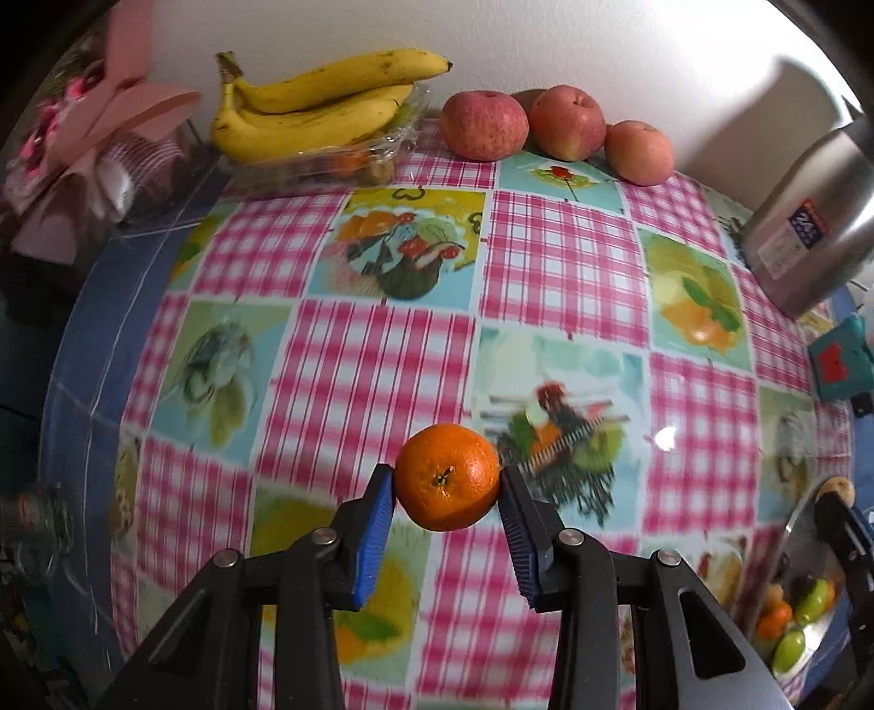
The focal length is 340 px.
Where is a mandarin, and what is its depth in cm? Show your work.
Pixel: (447, 469)
Edge pixels: (394, 477), (499, 477)
Size in the image = 499 - 394 = 105 px
True size: about 3.4 cm
Distance = focal length * true size / size in the image = 340 * 3.4 / 105 = 11.0 cm
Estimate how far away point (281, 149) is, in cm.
19.8
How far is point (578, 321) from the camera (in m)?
0.207
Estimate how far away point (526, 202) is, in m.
0.237
